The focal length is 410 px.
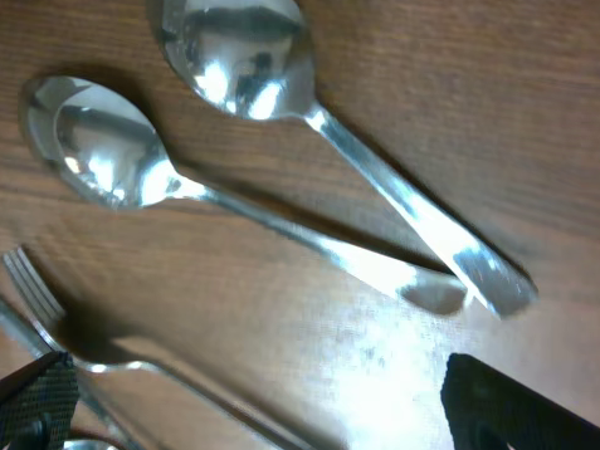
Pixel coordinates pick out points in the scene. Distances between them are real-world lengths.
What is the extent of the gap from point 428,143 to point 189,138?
8.8cm

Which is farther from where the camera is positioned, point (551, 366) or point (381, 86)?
point (551, 366)

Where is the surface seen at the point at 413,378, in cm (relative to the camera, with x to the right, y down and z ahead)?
(5.1, 7.1, 19.3)

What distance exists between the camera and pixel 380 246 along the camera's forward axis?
16.9 centimetres

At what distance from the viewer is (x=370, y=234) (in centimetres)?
16.7

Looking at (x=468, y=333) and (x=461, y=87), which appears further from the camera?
(x=468, y=333)

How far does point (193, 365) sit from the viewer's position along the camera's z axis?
0.185 meters

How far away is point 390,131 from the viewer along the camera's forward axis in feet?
0.500

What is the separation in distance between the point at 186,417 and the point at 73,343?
6.6 cm

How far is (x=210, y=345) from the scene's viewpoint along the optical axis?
0.597 ft

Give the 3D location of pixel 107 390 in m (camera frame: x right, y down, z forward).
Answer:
(-0.093, 0.081, 0.189)

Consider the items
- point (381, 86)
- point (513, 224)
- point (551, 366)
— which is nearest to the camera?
point (381, 86)

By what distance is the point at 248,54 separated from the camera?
0.138 meters

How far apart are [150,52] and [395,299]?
0.448 ft

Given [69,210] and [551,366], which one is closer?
[69,210]

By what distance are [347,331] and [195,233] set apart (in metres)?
0.079

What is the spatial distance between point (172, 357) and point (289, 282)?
0.067 m

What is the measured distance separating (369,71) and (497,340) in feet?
0.420

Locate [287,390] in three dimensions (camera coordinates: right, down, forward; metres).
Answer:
(-0.006, 0.078, 0.193)

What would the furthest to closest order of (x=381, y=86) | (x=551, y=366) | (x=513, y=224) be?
(x=551, y=366) > (x=513, y=224) > (x=381, y=86)

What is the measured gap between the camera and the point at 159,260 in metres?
0.166

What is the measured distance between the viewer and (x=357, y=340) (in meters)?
0.184

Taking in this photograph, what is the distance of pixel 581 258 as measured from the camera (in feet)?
0.574
